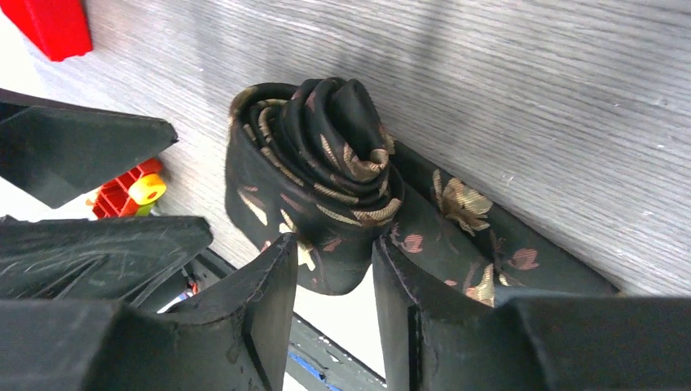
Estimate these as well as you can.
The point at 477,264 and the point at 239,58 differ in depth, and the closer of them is the point at 477,264.
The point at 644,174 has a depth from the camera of 11.2 centimeters.
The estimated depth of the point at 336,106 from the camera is 12.6 centimeters.
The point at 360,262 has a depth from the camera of 14.9 centimeters.
